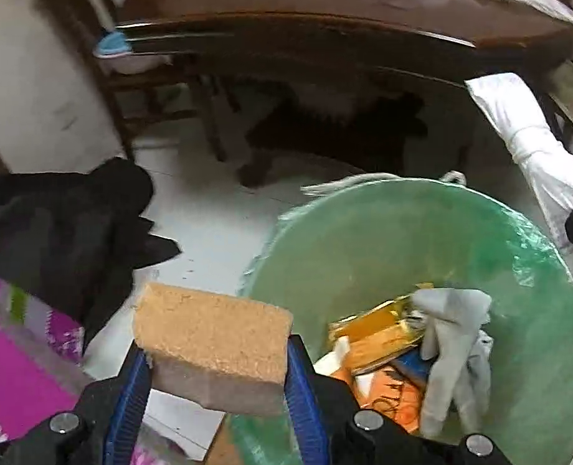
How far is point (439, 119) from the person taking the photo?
1.502 m

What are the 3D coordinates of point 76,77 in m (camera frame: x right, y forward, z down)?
(-0.817, 1.285, -0.651)

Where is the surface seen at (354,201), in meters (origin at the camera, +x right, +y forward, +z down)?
(0.053, 0.290, -0.024)

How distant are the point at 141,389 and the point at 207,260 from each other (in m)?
1.105

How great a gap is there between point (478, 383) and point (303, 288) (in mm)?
169

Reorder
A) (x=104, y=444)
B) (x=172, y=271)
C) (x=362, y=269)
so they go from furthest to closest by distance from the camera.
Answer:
1. (x=172, y=271)
2. (x=362, y=269)
3. (x=104, y=444)

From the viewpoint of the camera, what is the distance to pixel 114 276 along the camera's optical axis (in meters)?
1.115

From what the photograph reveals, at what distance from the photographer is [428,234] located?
319 mm

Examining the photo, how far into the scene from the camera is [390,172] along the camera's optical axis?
109.1 centimetres

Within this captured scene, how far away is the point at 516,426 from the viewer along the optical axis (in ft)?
0.730

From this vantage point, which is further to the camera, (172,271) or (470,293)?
(172,271)

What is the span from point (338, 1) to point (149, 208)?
1.069 meters

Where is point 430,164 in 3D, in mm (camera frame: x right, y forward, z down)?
(544, 1343, -257)

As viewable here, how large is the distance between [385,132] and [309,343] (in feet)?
3.267

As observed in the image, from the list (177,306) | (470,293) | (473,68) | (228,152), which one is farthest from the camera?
(228,152)

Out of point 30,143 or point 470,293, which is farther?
point 30,143

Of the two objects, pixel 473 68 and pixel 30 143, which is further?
pixel 30 143

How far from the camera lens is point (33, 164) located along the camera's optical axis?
121.5 cm

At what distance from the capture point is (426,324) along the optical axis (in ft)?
0.975

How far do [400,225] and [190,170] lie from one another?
1.270 m

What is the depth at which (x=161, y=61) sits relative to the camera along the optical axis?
1.128 metres

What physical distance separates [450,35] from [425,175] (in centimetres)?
92.7

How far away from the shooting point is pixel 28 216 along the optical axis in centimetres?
104.9
